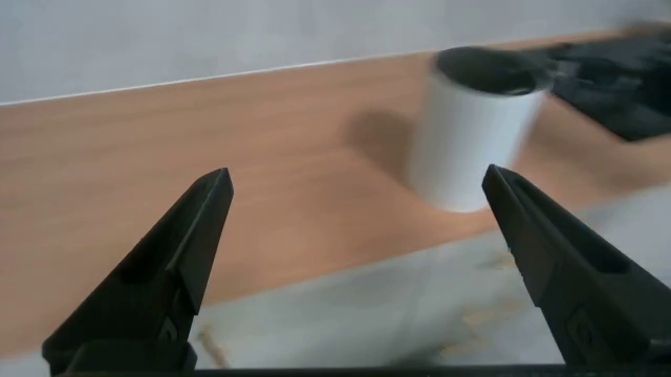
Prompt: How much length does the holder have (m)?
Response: 0.239 metres

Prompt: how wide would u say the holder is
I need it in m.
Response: 0.132 metres

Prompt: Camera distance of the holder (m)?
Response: 0.427 metres

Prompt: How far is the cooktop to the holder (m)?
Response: 0.721 metres

